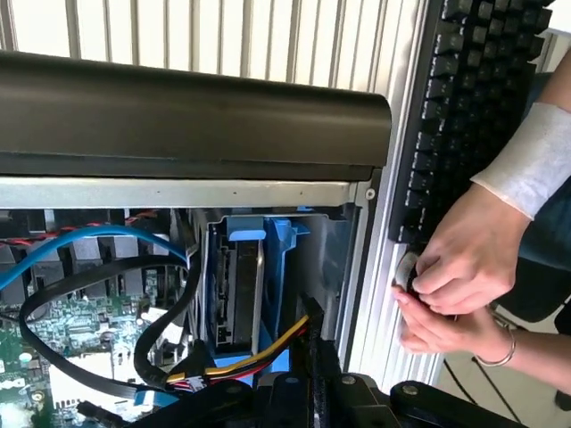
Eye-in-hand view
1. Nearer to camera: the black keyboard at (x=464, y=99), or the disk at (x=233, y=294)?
disk
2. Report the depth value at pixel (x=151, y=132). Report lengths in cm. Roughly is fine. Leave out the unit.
12
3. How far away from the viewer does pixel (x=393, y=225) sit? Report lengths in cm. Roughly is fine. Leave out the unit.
36
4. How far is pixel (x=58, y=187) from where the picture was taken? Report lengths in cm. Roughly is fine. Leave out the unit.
12
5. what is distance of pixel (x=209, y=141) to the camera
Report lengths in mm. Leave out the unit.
127
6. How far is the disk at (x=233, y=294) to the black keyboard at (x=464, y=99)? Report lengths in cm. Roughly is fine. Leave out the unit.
28
